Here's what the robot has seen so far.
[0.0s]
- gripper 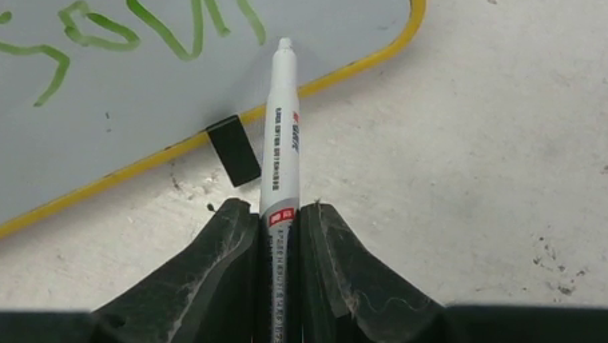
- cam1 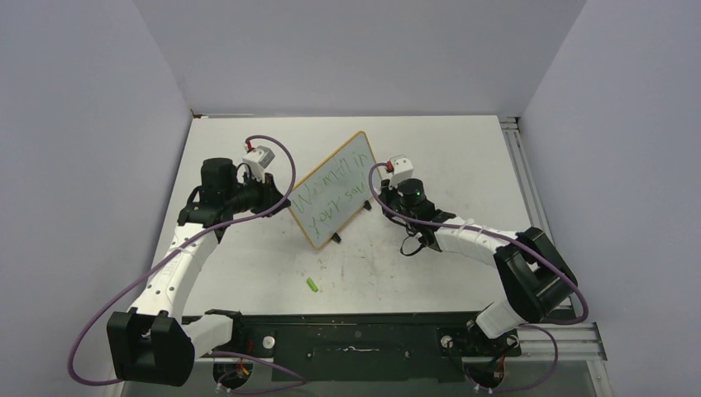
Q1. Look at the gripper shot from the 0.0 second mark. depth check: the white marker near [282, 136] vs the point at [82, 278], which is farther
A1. the point at [82, 278]

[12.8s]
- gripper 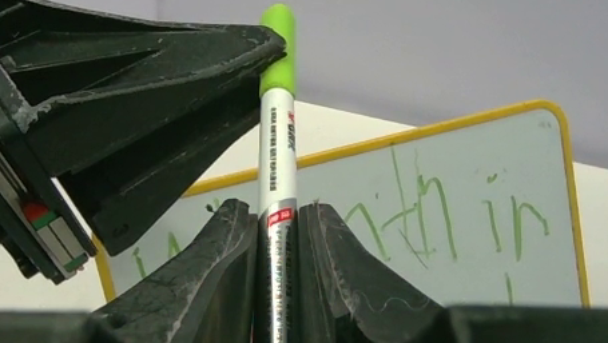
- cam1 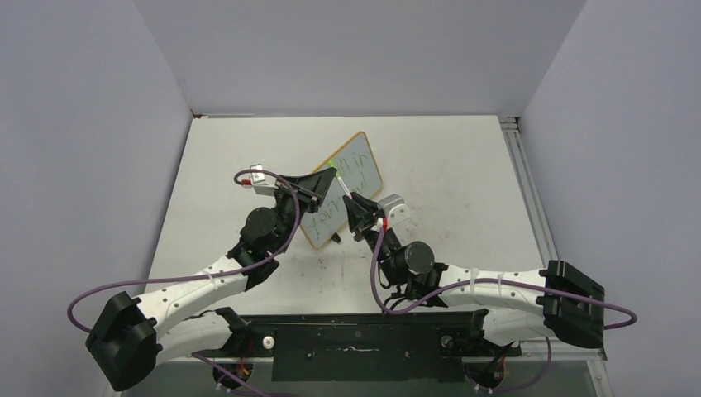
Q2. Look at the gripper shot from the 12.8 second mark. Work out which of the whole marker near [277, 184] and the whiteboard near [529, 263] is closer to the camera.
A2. the whole marker

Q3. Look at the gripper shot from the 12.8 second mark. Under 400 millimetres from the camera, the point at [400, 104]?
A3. no

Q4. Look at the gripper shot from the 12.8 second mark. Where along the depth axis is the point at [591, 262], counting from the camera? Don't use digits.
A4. five hundred forty-two millimetres

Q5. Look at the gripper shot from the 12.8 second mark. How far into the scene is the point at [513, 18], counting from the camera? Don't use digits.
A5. six hundred twenty-one millimetres

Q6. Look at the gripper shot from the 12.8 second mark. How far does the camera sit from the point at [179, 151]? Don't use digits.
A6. one hundred eighty millimetres

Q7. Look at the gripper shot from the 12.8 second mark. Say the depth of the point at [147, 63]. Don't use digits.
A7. one hundred seventy-four millimetres

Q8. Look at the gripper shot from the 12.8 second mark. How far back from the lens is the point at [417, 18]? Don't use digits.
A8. six hundred seventy-seven millimetres

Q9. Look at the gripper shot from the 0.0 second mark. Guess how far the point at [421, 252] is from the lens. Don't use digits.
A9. two hundred thirty-four millimetres

